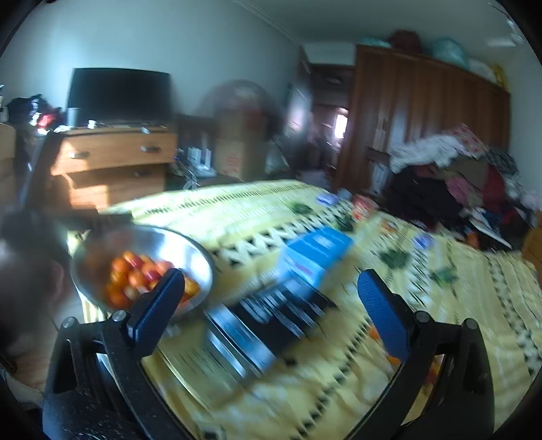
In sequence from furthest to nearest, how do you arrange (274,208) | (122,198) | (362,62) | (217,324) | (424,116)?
(362,62) → (424,116) → (122,198) → (274,208) → (217,324)

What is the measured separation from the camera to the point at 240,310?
247 mm

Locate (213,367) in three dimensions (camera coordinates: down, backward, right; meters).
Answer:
(0.204, -0.217, -0.072)

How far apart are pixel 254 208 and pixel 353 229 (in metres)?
0.460

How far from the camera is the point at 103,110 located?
0.912 m

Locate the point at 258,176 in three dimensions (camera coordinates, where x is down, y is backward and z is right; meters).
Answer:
(-0.393, -2.082, -0.094)

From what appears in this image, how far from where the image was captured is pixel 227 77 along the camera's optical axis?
1.798 metres

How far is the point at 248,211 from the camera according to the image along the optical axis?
840 mm

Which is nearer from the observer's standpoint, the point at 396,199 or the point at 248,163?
the point at 396,199

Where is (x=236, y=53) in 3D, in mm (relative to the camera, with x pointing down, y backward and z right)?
(-1767, -1756, -343)

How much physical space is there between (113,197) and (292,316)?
4.254 ft

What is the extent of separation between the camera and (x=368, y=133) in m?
1.864

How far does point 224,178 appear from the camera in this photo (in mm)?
1769

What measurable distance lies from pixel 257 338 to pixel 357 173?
212.0 cm

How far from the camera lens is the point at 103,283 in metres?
0.297

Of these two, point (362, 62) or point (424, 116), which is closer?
point (424, 116)

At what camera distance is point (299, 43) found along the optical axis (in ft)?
7.749

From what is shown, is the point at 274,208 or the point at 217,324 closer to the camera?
the point at 217,324

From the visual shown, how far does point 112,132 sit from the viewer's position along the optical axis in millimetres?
832

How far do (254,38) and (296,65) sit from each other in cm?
64.9

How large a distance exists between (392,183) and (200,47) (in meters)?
2.134

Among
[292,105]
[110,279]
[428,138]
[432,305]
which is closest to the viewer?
[110,279]

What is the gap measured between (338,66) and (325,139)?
132.0 centimetres
